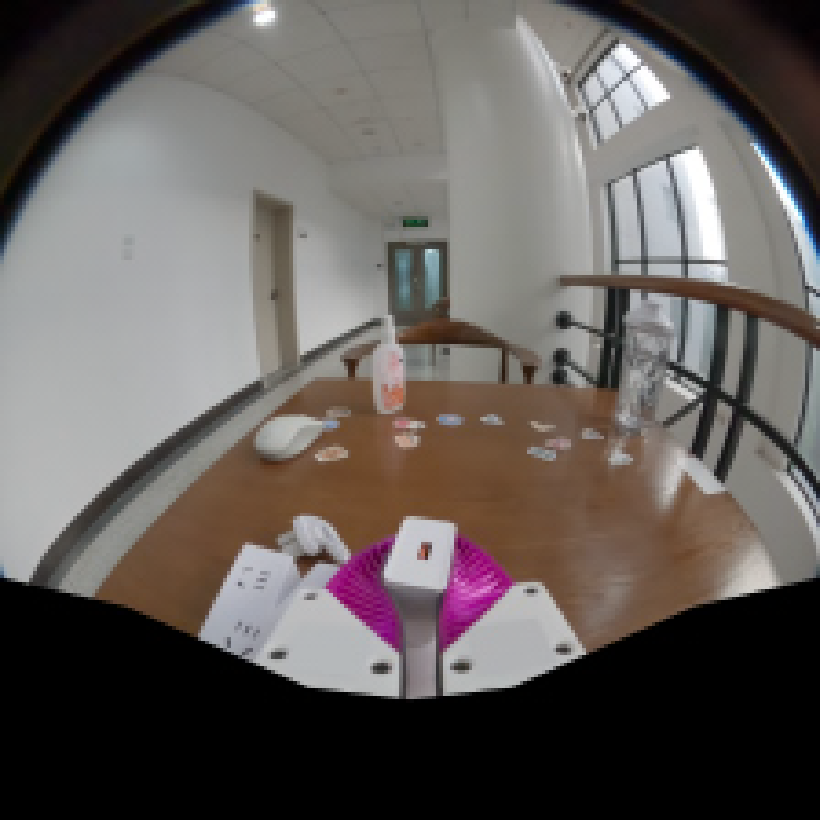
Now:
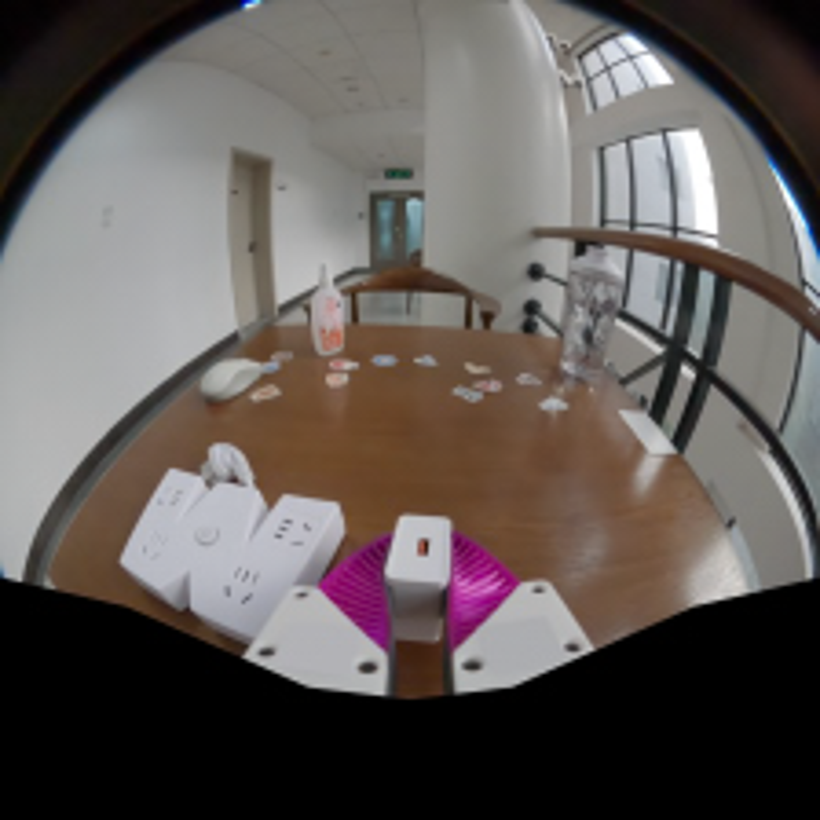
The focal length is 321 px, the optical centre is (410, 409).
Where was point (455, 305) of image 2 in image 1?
[489, 358]
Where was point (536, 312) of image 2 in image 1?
[565, 361]
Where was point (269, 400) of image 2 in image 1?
[337, 462]
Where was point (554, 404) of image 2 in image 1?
[620, 458]
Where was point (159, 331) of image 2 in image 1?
[181, 373]
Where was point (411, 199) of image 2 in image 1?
[429, 249]
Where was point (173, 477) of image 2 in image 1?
[251, 553]
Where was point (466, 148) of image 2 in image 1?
[491, 195]
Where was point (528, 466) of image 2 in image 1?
[613, 520]
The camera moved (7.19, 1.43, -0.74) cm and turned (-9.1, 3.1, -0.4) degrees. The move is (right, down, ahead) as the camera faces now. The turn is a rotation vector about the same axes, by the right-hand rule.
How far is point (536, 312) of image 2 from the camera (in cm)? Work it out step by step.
In image 1: (565, 361)
Lens distortion: too large to triangulate
Depth by eye ~ 138.6 cm
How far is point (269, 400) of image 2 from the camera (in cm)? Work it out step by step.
In image 1: (337, 462)
Lens distortion: too large to triangulate
Depth by eye ~ 38.2 cm
